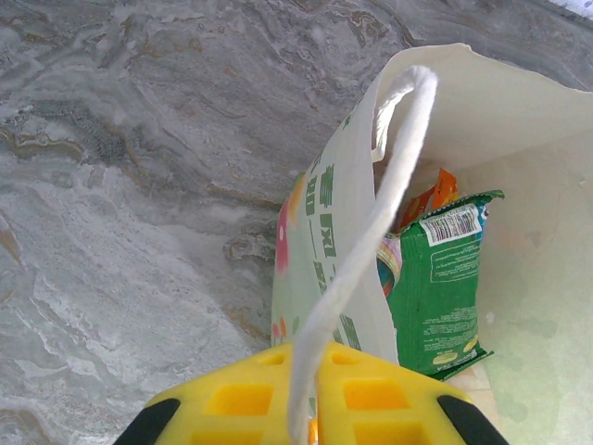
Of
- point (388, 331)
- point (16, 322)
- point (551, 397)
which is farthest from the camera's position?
point (16, 322)

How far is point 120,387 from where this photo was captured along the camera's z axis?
0.312 meters

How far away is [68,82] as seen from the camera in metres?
0.330

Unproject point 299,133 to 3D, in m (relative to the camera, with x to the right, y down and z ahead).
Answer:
(-0.001, -0.097, 0.396)

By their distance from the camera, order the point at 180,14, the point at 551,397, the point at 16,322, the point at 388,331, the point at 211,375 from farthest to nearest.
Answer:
the point at 180,14 → the point at 16,322 → the point at 551,397 → the point at 388,331 → the point at 211,375

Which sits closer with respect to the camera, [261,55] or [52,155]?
[52,155]

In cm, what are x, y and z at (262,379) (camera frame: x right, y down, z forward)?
(-0.7, 3.0, 7.0)

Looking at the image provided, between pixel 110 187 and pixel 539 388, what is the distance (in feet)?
1.199

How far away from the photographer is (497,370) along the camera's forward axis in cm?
25.3

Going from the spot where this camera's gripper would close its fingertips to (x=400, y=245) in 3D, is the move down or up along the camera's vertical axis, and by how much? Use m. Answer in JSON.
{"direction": "up", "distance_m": 0.023}

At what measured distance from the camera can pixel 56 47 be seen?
33.1 centimetres

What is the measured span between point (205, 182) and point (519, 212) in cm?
27.0

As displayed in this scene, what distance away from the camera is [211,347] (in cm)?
33.9

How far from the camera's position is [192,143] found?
1.176 feet

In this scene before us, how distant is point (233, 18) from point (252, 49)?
0.039 meters

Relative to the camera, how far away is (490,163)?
26.1cm

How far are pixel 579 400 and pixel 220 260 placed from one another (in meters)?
0.286

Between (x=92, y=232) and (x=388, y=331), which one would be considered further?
(x=92, y=232)

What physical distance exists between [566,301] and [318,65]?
1.088 ft

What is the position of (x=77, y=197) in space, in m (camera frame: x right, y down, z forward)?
(-0.199, -0.022, 0.320)

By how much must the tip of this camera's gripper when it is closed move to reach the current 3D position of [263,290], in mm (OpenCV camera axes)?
(-38, 32, 269)

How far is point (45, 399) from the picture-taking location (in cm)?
29.4

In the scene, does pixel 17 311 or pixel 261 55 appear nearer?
pixel 17 311

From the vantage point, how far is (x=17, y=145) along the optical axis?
0.311 meters

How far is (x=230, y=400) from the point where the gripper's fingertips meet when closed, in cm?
2.7

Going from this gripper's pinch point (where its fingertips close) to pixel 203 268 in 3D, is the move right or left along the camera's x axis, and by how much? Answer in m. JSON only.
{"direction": "left", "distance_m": 0.094}

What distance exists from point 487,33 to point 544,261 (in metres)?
0.412
